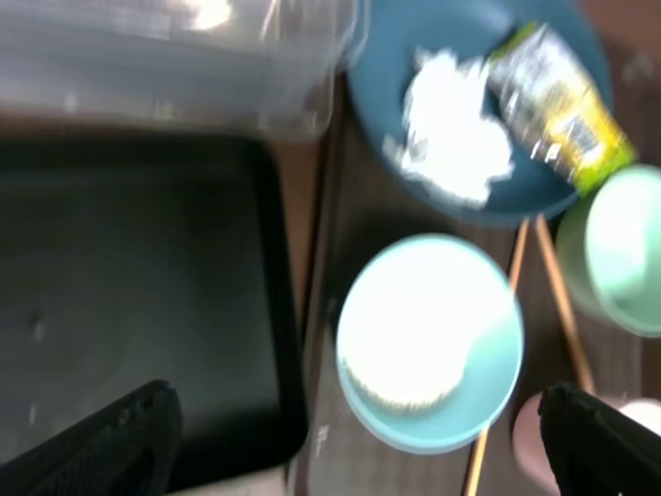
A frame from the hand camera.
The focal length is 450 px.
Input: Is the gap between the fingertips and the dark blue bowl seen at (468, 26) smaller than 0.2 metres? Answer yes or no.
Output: no
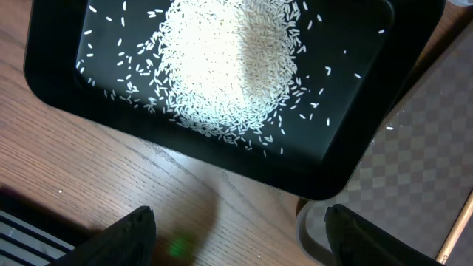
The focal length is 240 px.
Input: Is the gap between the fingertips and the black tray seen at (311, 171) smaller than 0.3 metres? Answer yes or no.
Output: yes
